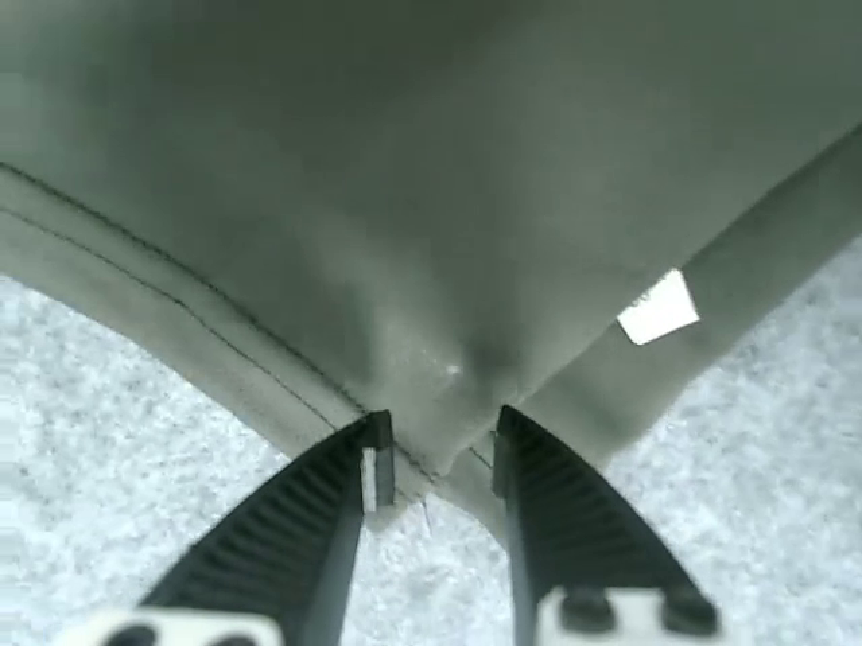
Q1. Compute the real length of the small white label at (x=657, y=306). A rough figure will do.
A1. around 15 millimeters

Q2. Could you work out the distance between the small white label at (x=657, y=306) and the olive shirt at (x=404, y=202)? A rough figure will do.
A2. around 57 millimeters

